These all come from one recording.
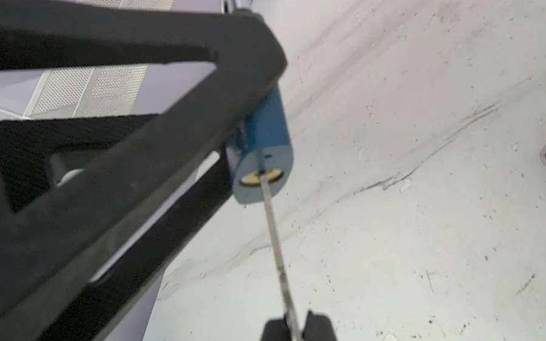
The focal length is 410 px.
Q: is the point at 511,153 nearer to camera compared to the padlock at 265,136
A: No.
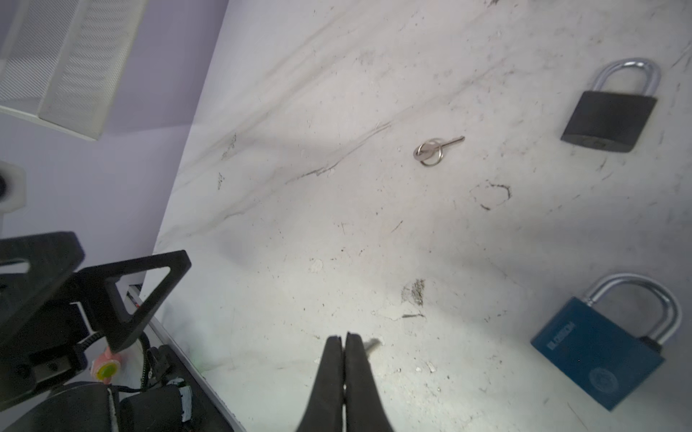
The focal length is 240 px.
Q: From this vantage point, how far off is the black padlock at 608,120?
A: About 139 millimetres.
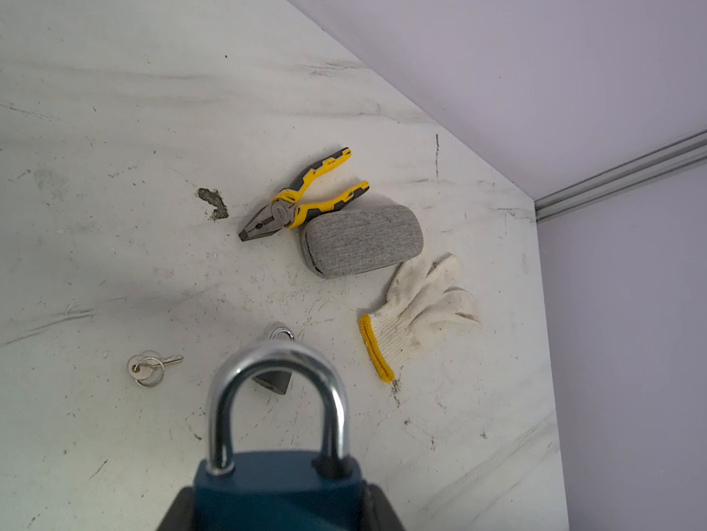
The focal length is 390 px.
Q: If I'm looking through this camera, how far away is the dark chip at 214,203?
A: About 323 millimetres.
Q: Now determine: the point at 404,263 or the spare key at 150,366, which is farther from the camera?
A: The point at 404,263.
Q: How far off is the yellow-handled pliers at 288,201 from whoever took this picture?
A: About 359 millimetres.
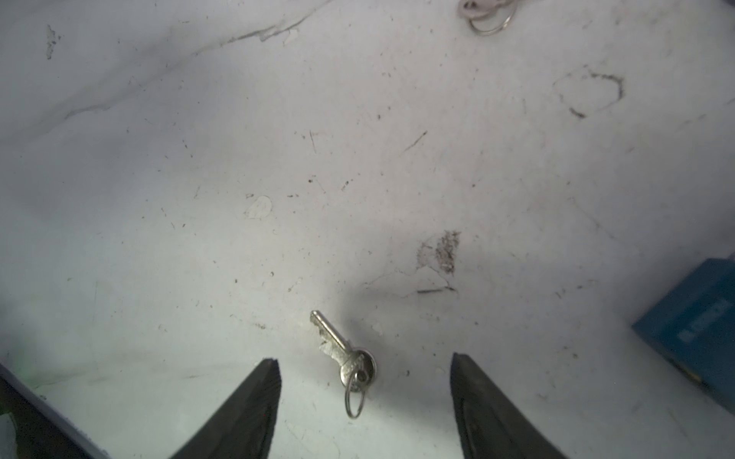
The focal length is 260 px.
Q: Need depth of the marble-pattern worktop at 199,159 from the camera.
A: About 160 millimetres.
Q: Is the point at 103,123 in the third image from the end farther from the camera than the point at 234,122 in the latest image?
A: Yes.
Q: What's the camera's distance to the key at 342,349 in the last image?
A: About 129 millimetres.
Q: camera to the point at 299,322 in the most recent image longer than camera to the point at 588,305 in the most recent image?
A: Yes.
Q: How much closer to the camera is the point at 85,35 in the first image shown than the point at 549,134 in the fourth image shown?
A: 32 millimetres.
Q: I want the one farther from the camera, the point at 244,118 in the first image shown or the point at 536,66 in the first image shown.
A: The point at 536,66 in the first image shown.
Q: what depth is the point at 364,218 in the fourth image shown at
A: About 130 millimetres.
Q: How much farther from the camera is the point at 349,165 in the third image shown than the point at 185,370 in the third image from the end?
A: 138 millimetres.
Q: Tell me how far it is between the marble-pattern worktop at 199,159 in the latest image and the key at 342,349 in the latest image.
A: About 136 millimetres.
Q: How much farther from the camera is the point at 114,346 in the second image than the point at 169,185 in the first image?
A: 106 millimetres.
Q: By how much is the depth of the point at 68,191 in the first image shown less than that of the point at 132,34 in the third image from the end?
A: 286 millimetres.
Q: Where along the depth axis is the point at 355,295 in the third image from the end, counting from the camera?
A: About 216 millimetres.
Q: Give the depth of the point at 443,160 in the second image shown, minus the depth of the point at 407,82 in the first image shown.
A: -105 millimetres.
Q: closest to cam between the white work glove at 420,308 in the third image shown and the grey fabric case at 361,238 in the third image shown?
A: The grey fabric case.
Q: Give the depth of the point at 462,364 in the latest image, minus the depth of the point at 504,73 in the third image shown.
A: -498 millimetres.
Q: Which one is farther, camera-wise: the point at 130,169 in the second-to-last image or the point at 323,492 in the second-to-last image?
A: The point at 130,169 in the second-to-last image.
